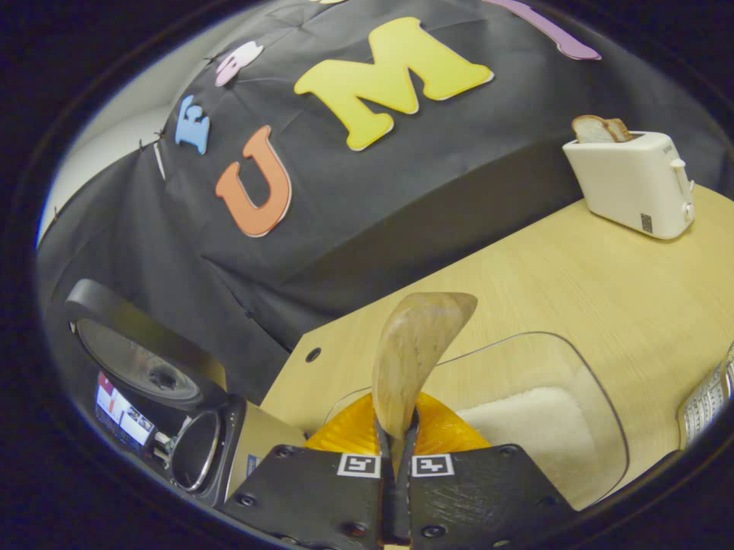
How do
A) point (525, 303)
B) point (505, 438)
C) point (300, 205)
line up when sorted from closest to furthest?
point (505, 438)
point (525, 303)
point (300, 205)

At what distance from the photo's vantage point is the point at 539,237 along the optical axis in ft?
1.28

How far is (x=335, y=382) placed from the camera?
42.1 cm

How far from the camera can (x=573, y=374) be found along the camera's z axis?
0.16 meters

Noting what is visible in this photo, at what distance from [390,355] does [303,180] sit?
0.60 m

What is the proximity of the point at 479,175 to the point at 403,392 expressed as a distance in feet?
1.60

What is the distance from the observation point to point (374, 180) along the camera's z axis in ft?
1.69

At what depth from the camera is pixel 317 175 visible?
558mm

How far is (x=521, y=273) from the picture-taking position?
0.35m

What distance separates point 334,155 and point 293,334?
0.73 metres

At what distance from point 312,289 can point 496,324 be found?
0.57m

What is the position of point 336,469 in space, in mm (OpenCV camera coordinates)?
(-12, 69, 56)

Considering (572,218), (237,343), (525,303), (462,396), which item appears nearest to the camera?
(462,396)

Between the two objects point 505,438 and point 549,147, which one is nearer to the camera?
point 505,438

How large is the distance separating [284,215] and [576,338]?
2.281 ft

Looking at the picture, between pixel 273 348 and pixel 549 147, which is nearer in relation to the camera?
pixel 549 147

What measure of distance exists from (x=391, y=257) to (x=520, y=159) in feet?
1.28

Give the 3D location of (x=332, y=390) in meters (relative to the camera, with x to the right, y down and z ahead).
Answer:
(-0.065, 0.230, 0.400)

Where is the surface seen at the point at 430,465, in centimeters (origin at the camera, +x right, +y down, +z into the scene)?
(1.8, 6.9, 5.6)

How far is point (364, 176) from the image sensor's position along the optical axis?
52.0 cm

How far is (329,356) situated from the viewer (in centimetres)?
52.8

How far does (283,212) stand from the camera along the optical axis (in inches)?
25.57

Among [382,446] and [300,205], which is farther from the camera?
[300,205]
